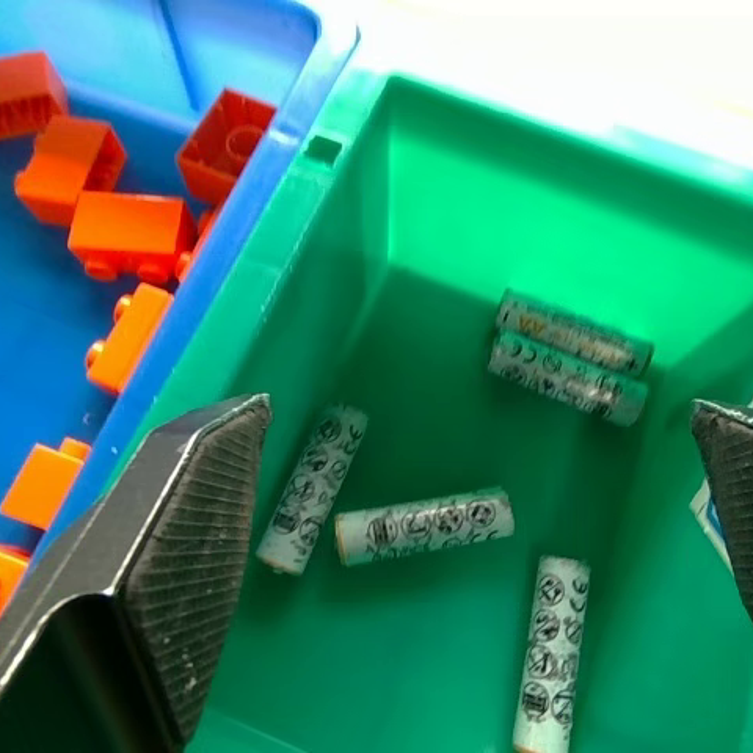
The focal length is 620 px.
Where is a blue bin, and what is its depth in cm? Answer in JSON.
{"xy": [10, 314], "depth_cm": 20.0}
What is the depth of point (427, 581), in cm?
17.9
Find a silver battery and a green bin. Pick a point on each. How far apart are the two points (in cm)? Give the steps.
Silver battery: pixel (407, 529), depth ~ 17.4 cm
Green bin: pixel (424, 203), depth ~ 18.7 cm
Difference in the image plane ~ 9.5 cm
Depth difference = 18.7 - 17.4 = 1.3 cm
Total distance = sqrt(difference in the image plane**2 + depth difference**2) = sqrt(9.5**2 + 1.3**2) = 9.6 cm
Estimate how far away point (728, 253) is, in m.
0.153
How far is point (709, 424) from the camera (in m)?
0.097
